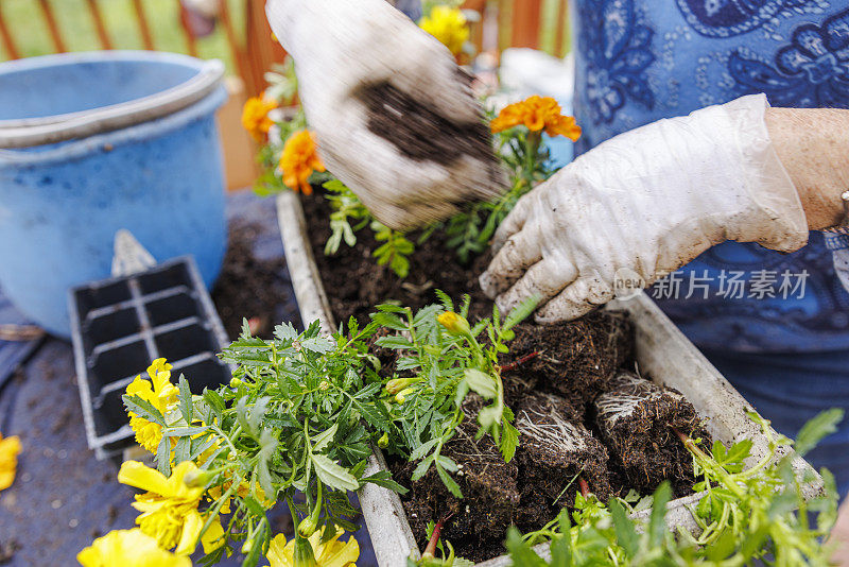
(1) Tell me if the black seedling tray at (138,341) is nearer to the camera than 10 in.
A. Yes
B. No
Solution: B. No
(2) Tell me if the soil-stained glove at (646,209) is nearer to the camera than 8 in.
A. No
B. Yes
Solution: A. No
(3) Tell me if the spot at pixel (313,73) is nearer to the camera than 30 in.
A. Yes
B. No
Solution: A. Yes
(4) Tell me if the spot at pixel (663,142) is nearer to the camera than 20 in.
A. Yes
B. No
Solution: A. Yes
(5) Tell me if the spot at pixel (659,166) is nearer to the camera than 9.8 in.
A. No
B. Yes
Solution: A. No
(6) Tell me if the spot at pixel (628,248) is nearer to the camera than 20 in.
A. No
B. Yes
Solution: B. Yes
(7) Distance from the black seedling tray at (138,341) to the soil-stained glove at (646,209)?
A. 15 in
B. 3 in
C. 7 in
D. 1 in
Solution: A. 15 in
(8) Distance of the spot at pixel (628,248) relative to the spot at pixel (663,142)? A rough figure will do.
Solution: 2 in
